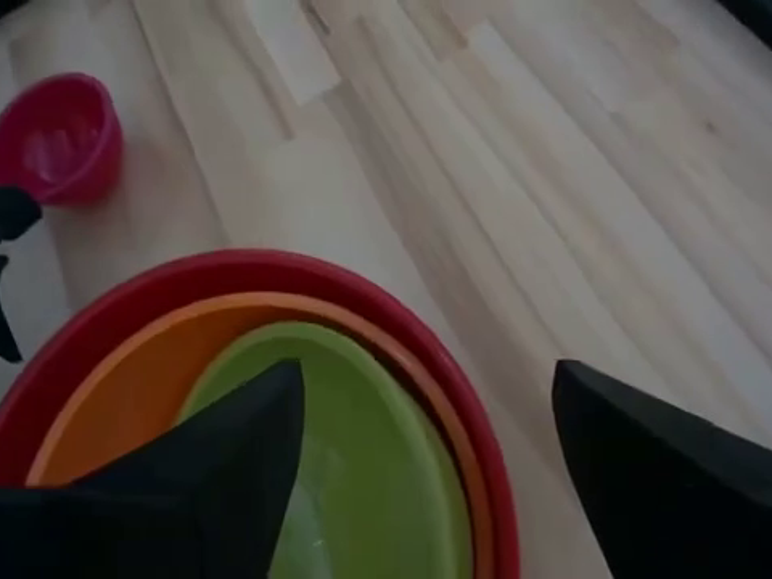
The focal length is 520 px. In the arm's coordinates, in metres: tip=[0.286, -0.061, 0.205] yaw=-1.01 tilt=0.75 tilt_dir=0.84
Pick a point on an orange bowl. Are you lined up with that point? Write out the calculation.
Orange bowl: at (123, 407)
Where the gripper would land, going straight down: (474, 430)
Gap right in the image ≈ -0.184 m
Gap up in the image ≈ 0.016 m
Image right, in the arm's axes = (cos(yaw), sin(yaw)) = (cos(-1.01), sin(-1.01)) = (0.532, -0.847)
Image up, in the arm's axes = (-sin(yaw), cos(yaw)) = (0.847, 0.532)
Move = gap right × image right + gap up × image up = -0.184 × (0.532, -0.847) + 0.016 × (0.847, 0.532) = (-0.084, 0.164) m
New position = tip + move = (0.286, -0.061) + (-0.084, 0.164) = (0.202, 0.103) m
Length of the move = √((-0.084)² + 0.164²) = 0.184 m
Lined up (within 0.02 m)? 0.184 ≥ 0.02, so no
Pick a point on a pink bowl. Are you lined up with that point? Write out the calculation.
Pink bowl: at (50, 151)
Where the gripper would land, going straight down: (474, 430)
Gap right in the image ≈ -0.339 m
Gap up in the image ≈ 0.235 m
Image right, in the arm's axes = (cos(yaw), sin(yaw)) = (cos(-1.01), sin(-1.01)) = (0.532, -0.847)
Image up, in the arm's axes = (-sin(yaw), cos(yaw)) = (0.847, 0.532)
Move = gap right × image right + gap up × image up = -0.339 × (0.532, -0.847) + 0.235 × (0.847, 0.532) = (0.019, 0.412) m
New position = tip + move = (0.286, -0.061) + (0.019, 0.412) = (0.305, 0.351) m
Length of the move = √(0.019² + 0.412²) = 0.412 m
Lined up (within 0.02 m)? 0.412 ≥ 0.02, so no
